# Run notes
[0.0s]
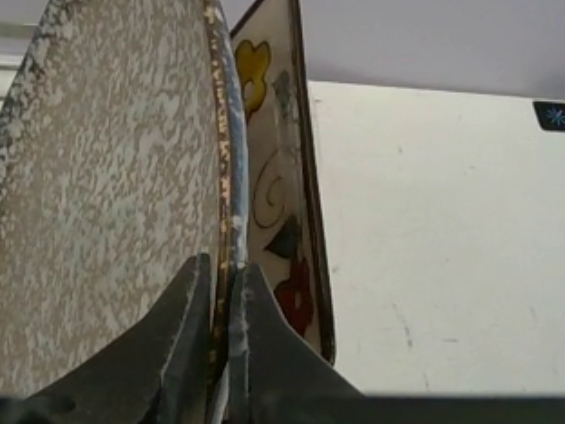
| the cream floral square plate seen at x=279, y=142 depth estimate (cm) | 32.7 |
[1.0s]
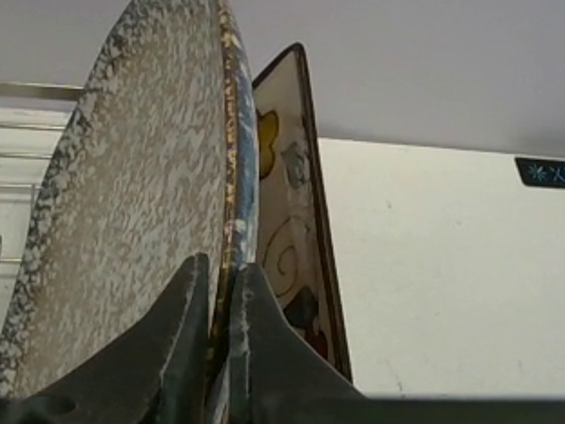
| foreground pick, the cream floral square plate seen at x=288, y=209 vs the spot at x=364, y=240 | cream floral square plate seen at x=288, y=209 |
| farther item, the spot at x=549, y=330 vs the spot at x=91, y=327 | spot at x=549, y=330 |
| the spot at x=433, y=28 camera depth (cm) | 55.0 |
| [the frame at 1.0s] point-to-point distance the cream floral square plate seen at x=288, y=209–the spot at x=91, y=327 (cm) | 13.3 |
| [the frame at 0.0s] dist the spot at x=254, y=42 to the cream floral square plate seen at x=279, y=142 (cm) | 7.5 |
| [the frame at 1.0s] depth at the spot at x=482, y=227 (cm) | 62.9 |
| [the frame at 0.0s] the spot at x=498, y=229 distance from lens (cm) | 58.0 |
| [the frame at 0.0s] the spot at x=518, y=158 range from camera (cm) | 62.3 |
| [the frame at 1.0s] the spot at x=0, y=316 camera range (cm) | 47.5 |
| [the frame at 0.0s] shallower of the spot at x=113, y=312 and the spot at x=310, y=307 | spot at x=113, y=312 |
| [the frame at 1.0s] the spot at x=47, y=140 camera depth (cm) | 55.9 |
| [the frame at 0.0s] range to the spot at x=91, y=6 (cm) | 27.6 |
